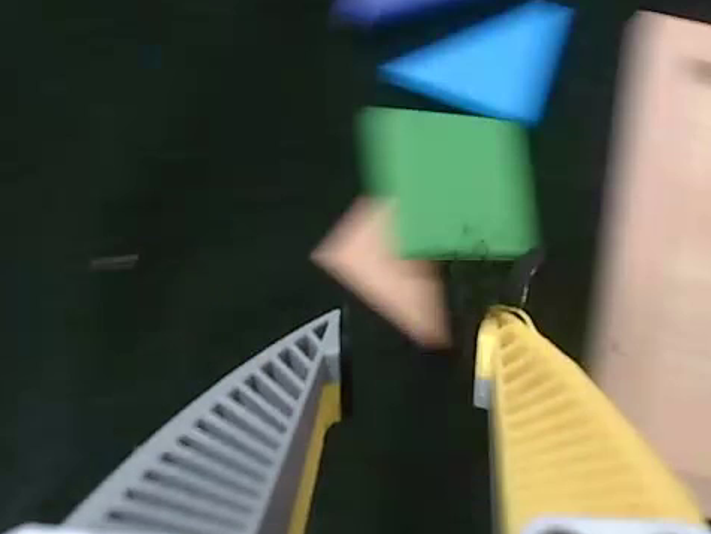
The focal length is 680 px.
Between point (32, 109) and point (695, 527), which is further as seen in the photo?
point (32, 109)

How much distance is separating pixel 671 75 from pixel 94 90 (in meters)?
0.15

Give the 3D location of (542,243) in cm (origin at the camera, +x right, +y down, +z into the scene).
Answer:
(4.9, -0.6, 17.6)

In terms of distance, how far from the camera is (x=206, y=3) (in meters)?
0.18

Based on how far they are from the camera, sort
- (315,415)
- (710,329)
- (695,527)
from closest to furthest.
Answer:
(695,527)
(315,415)
(710,329)

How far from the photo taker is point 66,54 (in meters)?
0.18

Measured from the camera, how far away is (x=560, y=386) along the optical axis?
11.0 cm

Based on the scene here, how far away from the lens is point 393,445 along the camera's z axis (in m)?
0.17

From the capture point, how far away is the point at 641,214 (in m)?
0.17

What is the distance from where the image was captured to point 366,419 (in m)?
0.17

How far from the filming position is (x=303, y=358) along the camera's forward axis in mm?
118

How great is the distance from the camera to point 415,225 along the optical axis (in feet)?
0.56

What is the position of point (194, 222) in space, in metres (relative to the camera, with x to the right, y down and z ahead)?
(-0.041, -0.012, 0.176)

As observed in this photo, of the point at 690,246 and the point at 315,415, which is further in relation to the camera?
the point at 690,246

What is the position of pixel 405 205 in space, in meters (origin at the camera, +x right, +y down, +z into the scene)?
(0.013, -0.016, 0.171)

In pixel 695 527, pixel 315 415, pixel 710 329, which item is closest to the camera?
pixel 695 527

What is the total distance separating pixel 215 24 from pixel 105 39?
0.097 feet

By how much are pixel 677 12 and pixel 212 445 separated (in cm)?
16.7

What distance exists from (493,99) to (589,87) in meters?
0.03

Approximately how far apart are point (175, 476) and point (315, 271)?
0.294ft

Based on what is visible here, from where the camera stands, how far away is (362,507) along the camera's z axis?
170 millimetres

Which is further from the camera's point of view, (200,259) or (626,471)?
(200,259)

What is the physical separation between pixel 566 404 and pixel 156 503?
6.1cm
